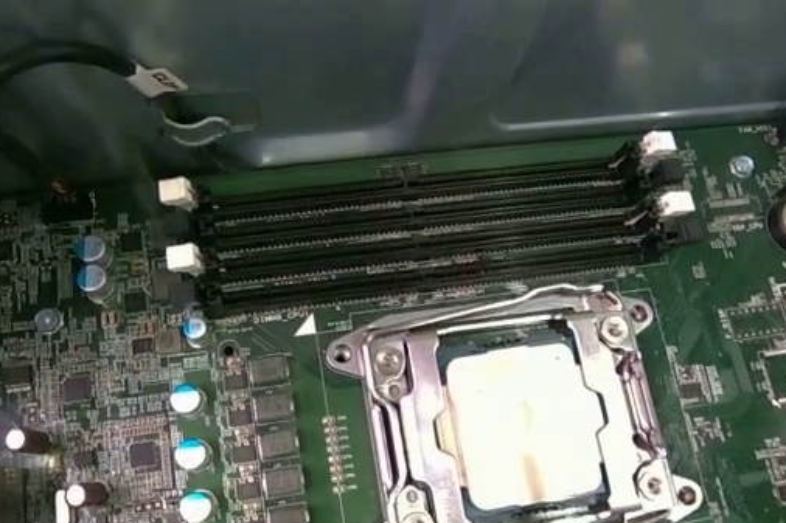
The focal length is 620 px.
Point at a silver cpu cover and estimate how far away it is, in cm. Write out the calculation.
Location: (519, 446)
Edge pixels: (377, 456), (651, 400)
Size in pixels = √((651 - 377)² + (456 - 400)²) = 280 px
Real size ≈ 8.3 cm
Depth = focal length · real size / size in pixels = 620 · 8.3 / 280 = 18.4 cm
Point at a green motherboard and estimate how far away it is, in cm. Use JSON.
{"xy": [751, 353], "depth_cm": 19.4}
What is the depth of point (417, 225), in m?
0.19
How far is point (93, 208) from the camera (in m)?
0.18
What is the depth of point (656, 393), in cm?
18.8
